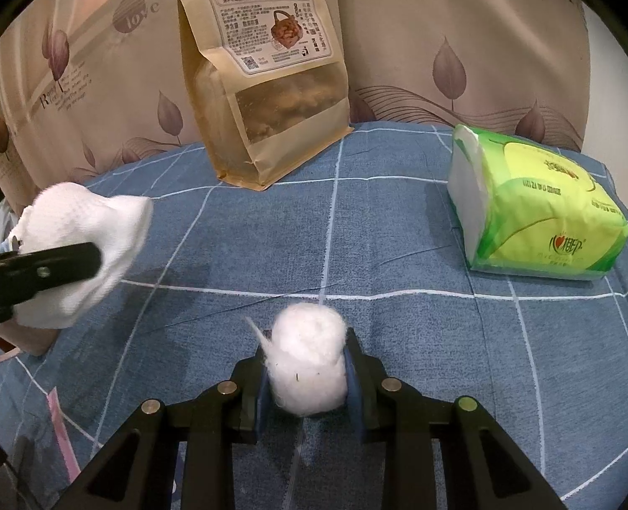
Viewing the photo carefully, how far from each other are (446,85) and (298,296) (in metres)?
0.35

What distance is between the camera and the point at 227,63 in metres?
0.15

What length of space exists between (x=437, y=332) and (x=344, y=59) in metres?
0.34

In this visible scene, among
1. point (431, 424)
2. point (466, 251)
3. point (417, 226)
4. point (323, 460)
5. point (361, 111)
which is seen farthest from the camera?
point (361, 111)

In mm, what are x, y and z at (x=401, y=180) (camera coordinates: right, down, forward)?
(78, -67, 214)

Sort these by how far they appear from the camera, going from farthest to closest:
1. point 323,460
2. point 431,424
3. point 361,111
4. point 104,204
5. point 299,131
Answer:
point 361,111 > point 299,131 > point 104,204 > point 323,460 > point 431,424

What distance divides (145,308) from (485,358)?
0.708 ft

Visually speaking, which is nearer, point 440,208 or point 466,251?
point 466,251

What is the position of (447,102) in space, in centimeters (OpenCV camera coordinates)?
(19.4, -22.4, 28.9)

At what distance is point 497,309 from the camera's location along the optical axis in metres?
0.12

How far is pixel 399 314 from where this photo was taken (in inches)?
5.07

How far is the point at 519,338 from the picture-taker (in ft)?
0.34

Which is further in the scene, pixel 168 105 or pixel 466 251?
pixel 168 105

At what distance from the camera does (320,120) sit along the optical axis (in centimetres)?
25.6

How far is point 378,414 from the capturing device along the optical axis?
2.58 inches

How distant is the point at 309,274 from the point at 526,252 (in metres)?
0.14

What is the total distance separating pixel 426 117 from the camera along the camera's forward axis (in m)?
0.31

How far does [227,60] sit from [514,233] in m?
0.23

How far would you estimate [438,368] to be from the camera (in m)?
0.10

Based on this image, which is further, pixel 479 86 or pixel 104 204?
pixel 479 86

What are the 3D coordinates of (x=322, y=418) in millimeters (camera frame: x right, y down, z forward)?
(4, 73, 98)

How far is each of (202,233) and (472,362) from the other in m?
0.21

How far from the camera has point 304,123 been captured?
0.788ft
